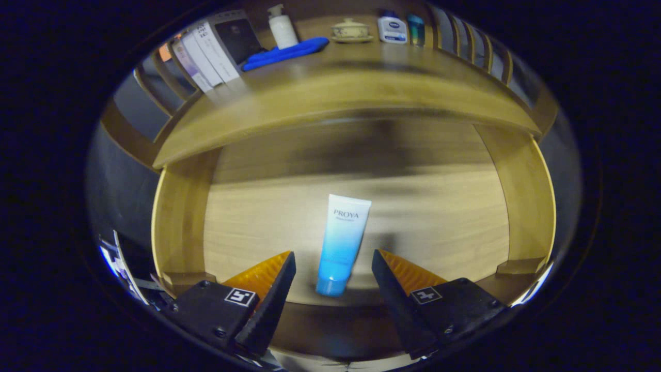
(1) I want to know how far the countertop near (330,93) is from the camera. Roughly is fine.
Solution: Roughly 106 mm
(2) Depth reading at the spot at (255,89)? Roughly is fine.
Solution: Roughly 133 mm
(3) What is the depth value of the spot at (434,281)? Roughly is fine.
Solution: Roughly 75 mm
